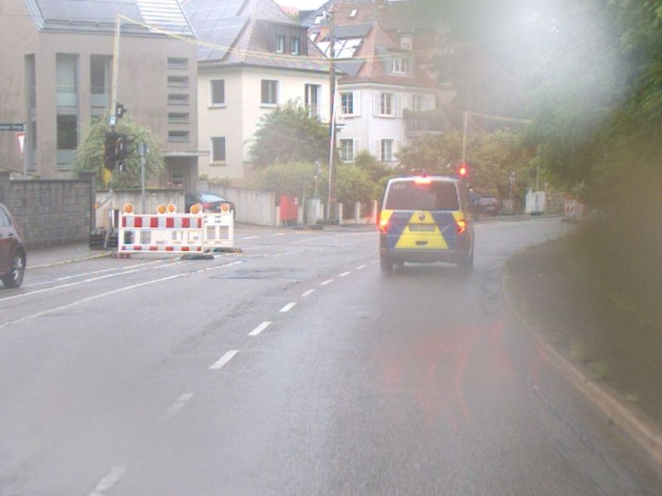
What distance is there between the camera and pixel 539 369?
1236 cm

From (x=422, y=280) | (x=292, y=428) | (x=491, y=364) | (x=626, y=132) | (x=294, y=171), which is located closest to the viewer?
(x=292, y=428)

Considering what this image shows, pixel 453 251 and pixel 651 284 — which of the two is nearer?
pixel 651 284

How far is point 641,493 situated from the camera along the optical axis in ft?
23.2

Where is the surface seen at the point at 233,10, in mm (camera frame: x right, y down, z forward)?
(-5555, -12923, 74846)

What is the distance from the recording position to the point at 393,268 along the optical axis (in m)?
26.6

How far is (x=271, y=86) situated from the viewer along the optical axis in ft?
240

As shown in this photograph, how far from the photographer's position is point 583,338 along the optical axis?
13.5m

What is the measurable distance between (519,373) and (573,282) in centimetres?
1066

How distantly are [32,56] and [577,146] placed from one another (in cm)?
4590

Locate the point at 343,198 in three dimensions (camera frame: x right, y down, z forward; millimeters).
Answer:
(595, -2287, 63059)

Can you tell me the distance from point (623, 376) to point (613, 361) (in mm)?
716

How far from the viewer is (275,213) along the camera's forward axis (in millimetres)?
56916

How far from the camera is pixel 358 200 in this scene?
6454 centimetres

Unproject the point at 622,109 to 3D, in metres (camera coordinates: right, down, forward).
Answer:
(3.87, -1.75, 17.23)

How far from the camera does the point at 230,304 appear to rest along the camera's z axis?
63.8 feet

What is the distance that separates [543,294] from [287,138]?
4823 centimetres

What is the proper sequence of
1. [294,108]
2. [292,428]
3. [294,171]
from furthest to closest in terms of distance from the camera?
[294,108]
[294,171]
[292,428]

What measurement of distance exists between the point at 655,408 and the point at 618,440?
518 millimetres

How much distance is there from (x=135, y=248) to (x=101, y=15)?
29869mm

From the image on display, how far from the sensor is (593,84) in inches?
636

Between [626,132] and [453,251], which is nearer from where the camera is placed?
[626,132]
